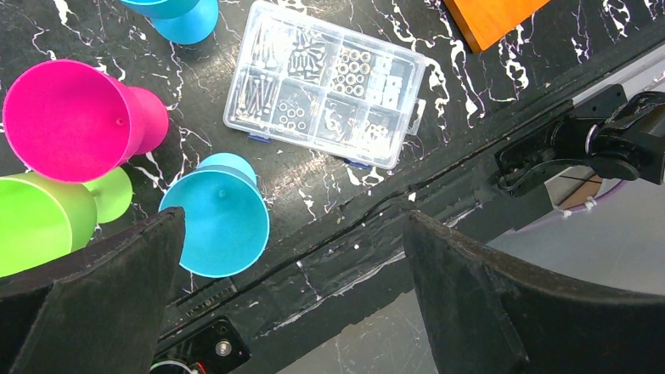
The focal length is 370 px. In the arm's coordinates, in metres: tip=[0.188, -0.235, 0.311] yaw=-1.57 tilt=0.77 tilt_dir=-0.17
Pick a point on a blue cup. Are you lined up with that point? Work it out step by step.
Blue cup: at (216, 193)
Going straight down, the gripper lands at: (255, 158)
Offset right in the image ≈ -0.042 m
Offset up in the image ≈ -0.025 m
Image right, in the arm's axes = (cos(yaw), sin(yaw)) = (cos(-1.57), sin(-1.57)) = (0.001, -1.000)
Image up, in the arm's axes = (-sin(yaw), cos(yaw)) = (1.000, 0.001)
Move = offset right × image right + offset up × image up = -0.042 × (0.001, -1.000) + (-0.025) × (1.000, 0.001) = (-0.025, 0.042) m
New position = tip + move = (0.188, -0.235) + (-0.025, 0.042) = (0.163, -0.193) m
Length of the move = √((-0.025)² + 0.042²) = 0.049 m
Lined up (within 0.02 m)? 0.049 ≥ 0.02, so no
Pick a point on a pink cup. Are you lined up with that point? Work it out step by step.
Pink cup: at (83, 121)
Going straight down, the gripper lands at: (255, 158)
Offset right in the image ≈ -0.156 m
Offset up in the image ≈ 0.042 m
Image right, in the arm's axes = (cos(yaw), sin(yaw)) = (cos(-1.57), sin(-1.57)) = (0.001, -1.000)
Image up, in the arm's axes = (-sin(yaw), cos(yaw)) = (1.000, 0.001)
Move = offset right × image right + offset up × image up = -0.156 × (0.001, -1.000) + 0.042 × (1.000, 0.001) = (0.042, 0.156) m
New position = tip + move = (0.188, -0.235) + (0.042, 0.156) = (0.230, -0.079) m
Length of the move = √(0.042² + 0.156²) = 0.162 m
Lined up (within 0.02 m)? 0.162 ≥ 0.02, so no
